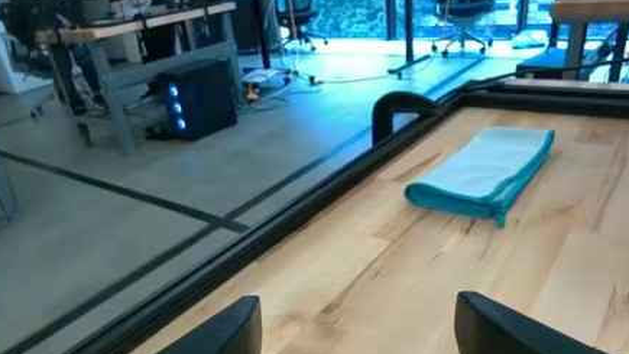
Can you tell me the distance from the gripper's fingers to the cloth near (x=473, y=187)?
Roughly 396 millimeters.
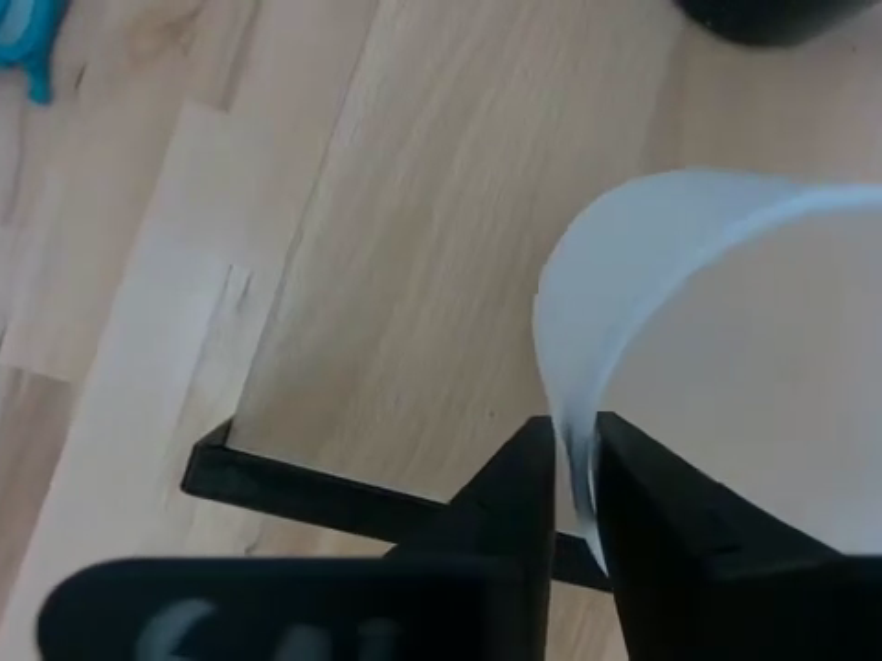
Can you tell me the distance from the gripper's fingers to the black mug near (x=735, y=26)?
Roughly 149 millimeters.
